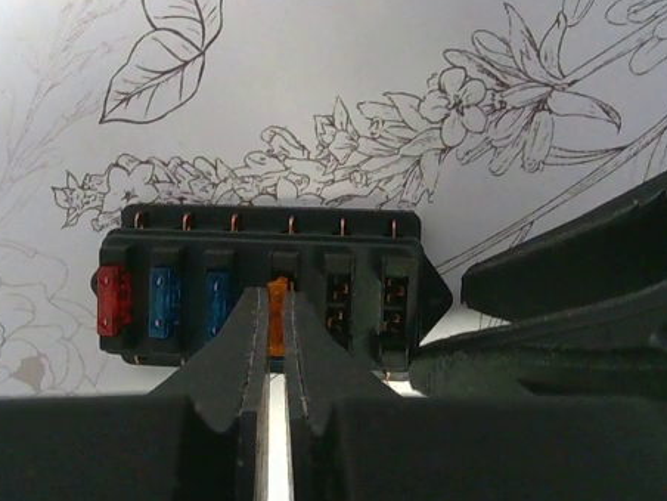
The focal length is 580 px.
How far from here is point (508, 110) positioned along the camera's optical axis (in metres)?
0.18

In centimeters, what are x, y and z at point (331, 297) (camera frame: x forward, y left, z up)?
(16.3, 0.1, -1.3)

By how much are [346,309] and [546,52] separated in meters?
0.10

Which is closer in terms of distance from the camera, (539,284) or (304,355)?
(304,355)

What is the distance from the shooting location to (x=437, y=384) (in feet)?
0.50

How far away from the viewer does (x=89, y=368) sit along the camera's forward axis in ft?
0.64

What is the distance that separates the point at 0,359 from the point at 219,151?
10.7cm

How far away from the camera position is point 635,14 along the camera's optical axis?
0.578 ft

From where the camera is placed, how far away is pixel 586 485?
0.03 metres

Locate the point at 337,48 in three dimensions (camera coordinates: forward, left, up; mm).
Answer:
(180, -1, 63)

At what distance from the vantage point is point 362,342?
16.5cm

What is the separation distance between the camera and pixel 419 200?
18.4cm

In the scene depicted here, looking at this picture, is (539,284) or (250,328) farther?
(539,284)

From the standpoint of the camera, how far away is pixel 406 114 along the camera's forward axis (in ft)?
0.59

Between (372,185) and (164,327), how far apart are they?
0.08 meters

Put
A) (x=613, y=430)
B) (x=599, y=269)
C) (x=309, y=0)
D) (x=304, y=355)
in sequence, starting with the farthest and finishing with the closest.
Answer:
(x=309, y=0)
(x=599, y=269)
(x=304, y=355)
(x=613, y=430)

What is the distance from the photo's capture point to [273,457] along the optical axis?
120 millimetres

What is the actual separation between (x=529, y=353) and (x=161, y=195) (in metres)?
0.12

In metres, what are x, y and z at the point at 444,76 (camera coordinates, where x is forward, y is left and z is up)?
(0.180, -0.034, 0.054)

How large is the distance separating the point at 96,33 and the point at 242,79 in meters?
0.05

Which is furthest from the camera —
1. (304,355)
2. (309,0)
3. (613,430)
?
(309,0)

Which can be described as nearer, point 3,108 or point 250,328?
point 250,328

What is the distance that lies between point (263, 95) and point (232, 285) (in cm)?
6.3
